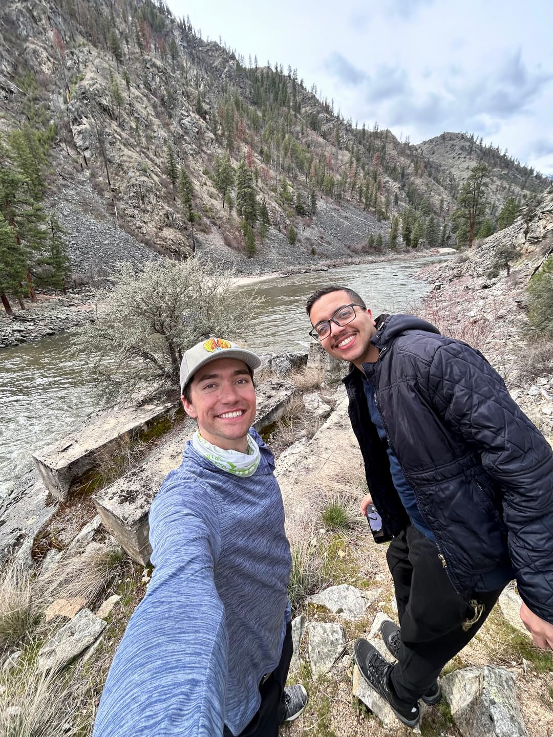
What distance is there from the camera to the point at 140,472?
128 inches

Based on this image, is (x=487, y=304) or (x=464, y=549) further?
(x=487, y=304)

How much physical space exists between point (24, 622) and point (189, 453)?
264 cm

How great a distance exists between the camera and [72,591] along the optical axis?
259 cm

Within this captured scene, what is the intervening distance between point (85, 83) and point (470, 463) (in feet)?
210

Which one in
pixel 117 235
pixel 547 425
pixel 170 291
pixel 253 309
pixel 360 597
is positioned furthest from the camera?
pixel 117 235

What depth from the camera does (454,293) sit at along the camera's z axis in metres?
16.5

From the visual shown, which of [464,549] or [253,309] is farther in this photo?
[253,309]

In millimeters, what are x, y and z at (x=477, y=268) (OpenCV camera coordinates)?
(13261, -6588, 19188)

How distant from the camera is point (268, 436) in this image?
15.9 ft

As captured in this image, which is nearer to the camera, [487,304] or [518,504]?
[518,504]

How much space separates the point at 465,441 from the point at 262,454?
3.10 ft

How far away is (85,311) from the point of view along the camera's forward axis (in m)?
19.4

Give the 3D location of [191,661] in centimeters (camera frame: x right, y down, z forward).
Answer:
(-20, 67, 67)

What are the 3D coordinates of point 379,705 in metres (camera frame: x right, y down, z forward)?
(0.54, 1.76, 1.52)

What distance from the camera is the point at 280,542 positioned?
4.48 feet

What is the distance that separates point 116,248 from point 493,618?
37285 mm

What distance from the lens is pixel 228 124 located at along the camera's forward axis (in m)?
65.4

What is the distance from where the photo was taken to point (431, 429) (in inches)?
45.6

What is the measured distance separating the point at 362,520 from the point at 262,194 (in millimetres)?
66002

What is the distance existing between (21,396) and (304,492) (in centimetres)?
1040

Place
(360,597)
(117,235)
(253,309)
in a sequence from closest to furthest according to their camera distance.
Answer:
(360,597)
(253,309)
(117,235)

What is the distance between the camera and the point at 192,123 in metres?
57.6
